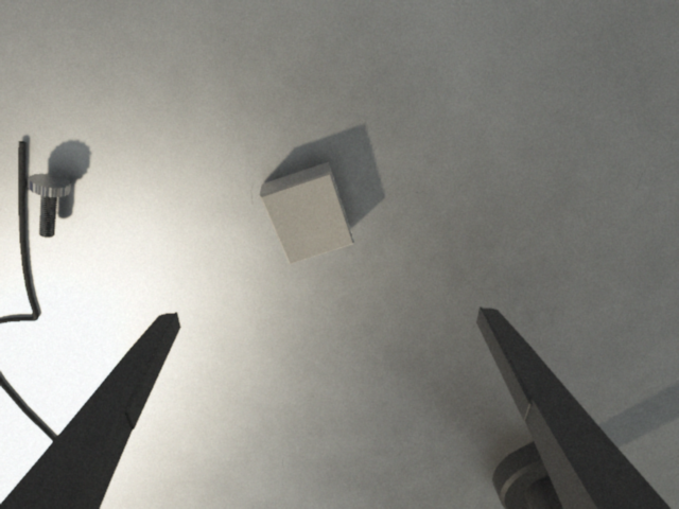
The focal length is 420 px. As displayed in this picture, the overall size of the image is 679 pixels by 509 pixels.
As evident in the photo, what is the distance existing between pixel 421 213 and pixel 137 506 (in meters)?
0.36

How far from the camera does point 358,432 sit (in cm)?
35.9

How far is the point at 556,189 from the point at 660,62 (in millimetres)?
86

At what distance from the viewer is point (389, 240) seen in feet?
0.90

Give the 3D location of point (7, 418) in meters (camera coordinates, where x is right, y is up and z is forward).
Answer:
(-0.252, -0.124, 0.316)

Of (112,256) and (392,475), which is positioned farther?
(392,475)

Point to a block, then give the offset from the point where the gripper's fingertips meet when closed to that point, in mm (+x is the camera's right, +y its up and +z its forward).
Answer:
(307, 213), offset (-15, 45, 93)

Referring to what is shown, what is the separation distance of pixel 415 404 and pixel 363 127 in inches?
9.16

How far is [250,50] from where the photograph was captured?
0.22 metres

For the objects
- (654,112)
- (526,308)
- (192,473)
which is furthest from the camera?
(192,473)

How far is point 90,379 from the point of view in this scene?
306 mm

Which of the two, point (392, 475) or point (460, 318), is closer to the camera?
point (460, 318)

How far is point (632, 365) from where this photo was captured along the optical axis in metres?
0.35

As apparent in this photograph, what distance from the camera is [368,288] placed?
11.46 inches

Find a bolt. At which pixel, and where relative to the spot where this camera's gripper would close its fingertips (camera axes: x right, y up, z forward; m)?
[49, 198], offset (-0.156, 0.052, 0.085)

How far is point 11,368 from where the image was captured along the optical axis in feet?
0.97

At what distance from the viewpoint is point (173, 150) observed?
0.772ft

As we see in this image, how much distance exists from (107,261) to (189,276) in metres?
0.05

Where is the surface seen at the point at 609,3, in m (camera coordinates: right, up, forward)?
(0.143, 0.133, 0.221)
